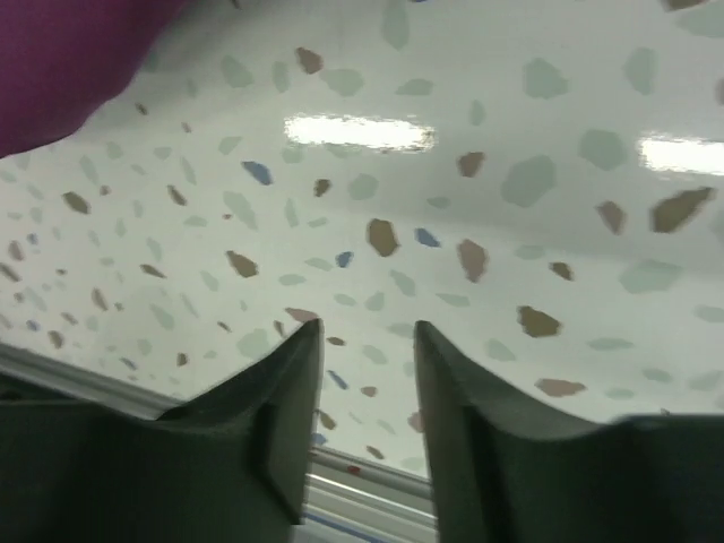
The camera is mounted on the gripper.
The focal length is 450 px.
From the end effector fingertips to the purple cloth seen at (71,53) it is 116 millimetres.
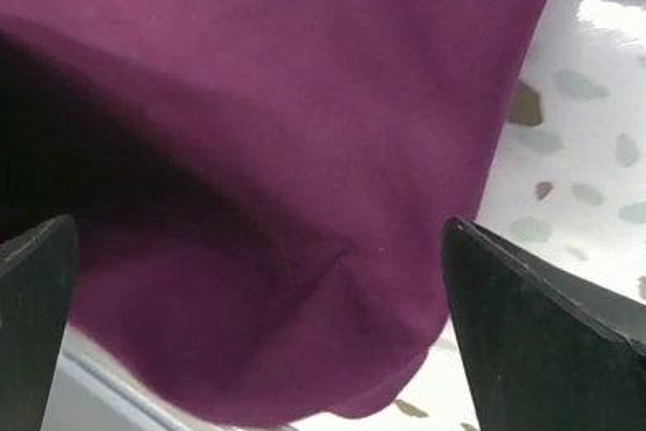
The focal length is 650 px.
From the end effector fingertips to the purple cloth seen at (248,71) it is 80 millimetres.
